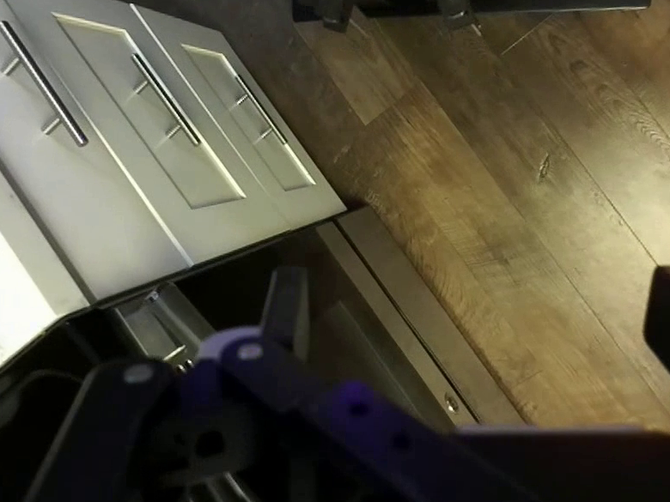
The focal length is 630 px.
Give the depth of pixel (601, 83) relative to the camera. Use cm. 119.7
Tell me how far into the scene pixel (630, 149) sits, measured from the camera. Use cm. 120.3
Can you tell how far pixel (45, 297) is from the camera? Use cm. 51.7
